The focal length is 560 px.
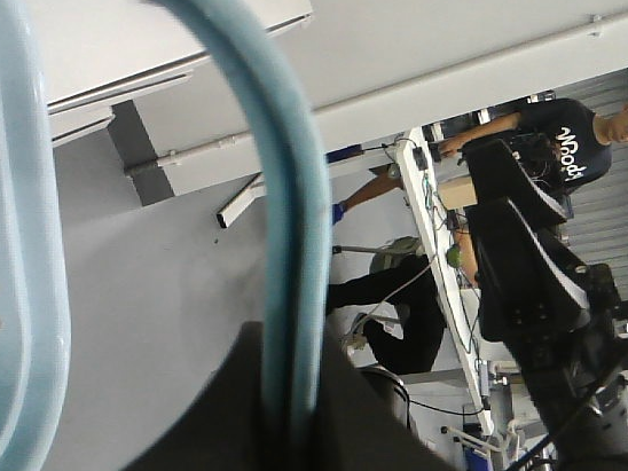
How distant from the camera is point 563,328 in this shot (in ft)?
1.021

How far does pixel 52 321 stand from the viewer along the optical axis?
0.252 metres

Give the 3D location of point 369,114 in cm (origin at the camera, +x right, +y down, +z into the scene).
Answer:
(12.9, -28.3, 131.7)

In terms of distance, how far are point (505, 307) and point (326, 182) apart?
25.9 cm

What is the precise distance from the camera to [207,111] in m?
1.386

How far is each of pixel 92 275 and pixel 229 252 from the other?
689 mm

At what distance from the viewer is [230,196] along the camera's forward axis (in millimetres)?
2066

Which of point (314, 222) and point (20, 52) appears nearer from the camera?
point (314, 222)

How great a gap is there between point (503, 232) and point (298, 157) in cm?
24.4

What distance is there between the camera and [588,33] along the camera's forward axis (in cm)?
116.7

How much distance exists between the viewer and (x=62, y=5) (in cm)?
47.4

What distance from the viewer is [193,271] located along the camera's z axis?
1754 mm

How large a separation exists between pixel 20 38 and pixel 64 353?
0.460 ft

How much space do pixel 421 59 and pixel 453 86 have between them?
0.093 meters

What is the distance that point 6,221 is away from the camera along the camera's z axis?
0.771 feet

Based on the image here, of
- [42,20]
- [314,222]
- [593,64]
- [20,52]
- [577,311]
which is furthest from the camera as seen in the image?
[593,64]

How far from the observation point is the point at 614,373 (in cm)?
35.5

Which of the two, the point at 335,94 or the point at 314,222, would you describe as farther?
the point at 335,94

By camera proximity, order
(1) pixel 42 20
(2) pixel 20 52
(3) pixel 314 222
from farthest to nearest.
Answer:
1. (1) pixel 42 20
2. (2) pixel 20 52
3. (3) pixel 314 222

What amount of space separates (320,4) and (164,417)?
3.653ft

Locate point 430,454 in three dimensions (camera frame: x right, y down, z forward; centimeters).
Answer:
(1.4, 2.6, 6.9)

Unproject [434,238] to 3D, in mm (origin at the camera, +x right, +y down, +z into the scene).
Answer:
(394, 11, 1874)

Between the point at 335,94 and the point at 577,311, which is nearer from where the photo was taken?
the point at 577,311
